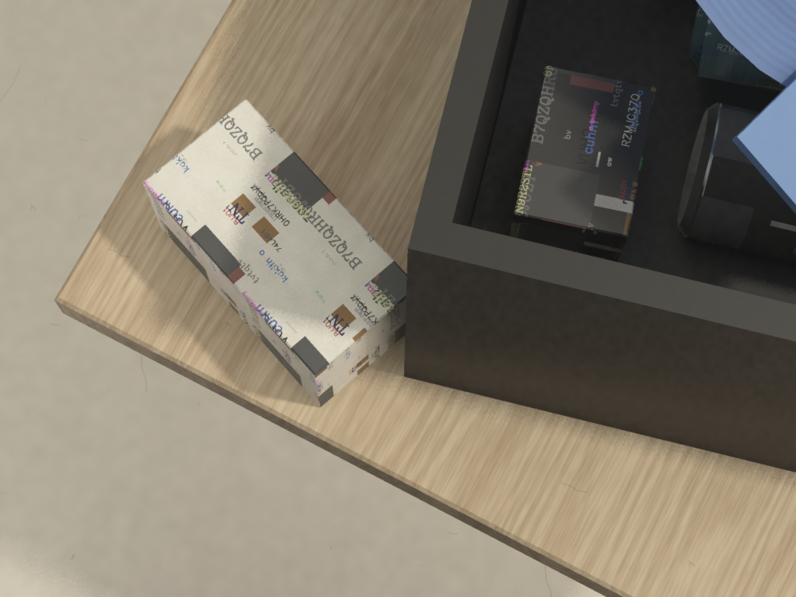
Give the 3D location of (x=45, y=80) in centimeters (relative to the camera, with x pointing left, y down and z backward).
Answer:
(31.2, -19.3, -166.7)

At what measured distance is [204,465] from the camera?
1.579 m

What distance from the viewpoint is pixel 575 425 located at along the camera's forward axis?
0.909 meters

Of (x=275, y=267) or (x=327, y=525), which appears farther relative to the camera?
(x=327, y=525)

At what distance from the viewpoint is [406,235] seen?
933 millimetres

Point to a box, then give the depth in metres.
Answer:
[281, 251], 0.856 metres

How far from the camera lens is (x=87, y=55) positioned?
1673mm

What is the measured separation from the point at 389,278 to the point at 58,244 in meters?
0.829

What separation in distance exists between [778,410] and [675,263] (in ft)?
0.484

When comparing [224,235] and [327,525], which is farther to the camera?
[327,525]

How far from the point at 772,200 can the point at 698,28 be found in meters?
0.087

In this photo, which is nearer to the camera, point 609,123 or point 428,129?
point 609,123

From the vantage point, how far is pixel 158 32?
1.679 meters

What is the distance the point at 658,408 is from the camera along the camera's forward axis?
0.847m

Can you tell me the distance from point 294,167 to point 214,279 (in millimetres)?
72

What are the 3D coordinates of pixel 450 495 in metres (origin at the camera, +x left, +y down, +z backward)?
(-0.025, 0.094, -0.900)

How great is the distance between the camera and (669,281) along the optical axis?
0.699 m

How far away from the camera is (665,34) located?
3.142 ft
